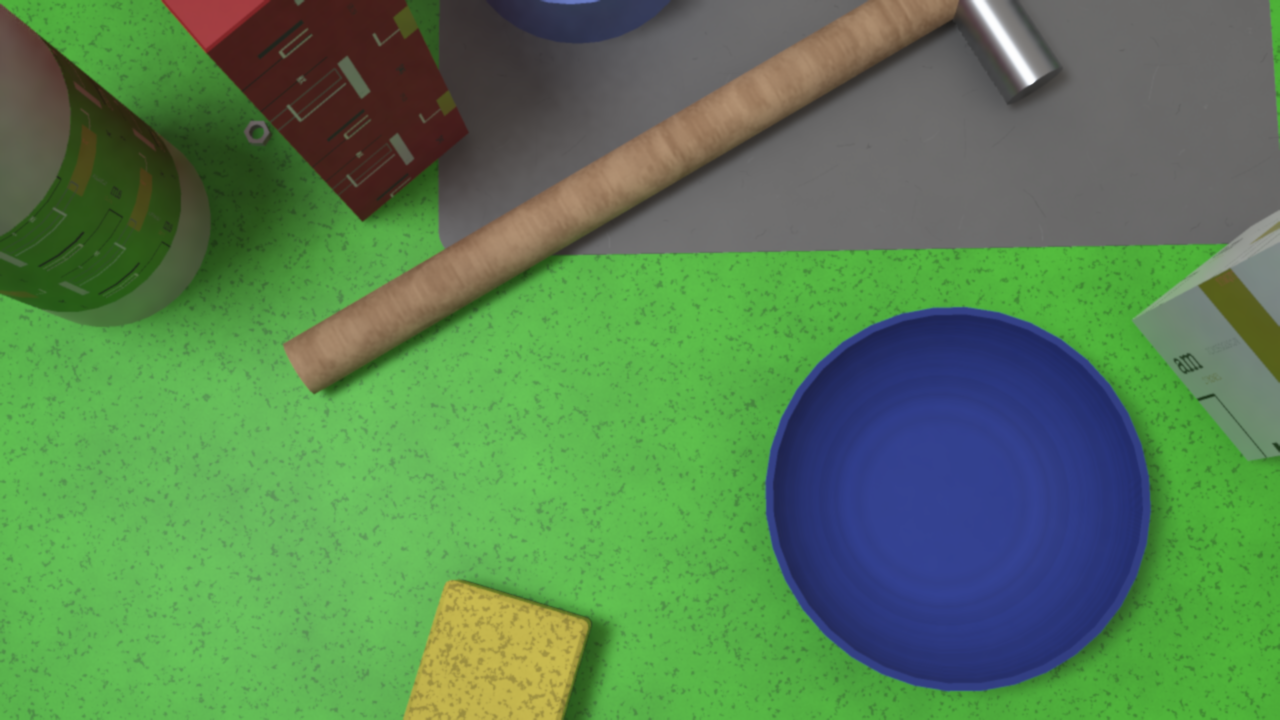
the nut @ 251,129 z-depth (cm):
66.5
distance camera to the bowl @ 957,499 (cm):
63.7
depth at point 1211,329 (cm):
58.1
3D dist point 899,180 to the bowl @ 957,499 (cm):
13.7
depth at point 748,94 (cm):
63.8
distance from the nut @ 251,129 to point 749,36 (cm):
21.8
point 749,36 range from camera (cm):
66.7
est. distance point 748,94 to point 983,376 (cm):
15.1
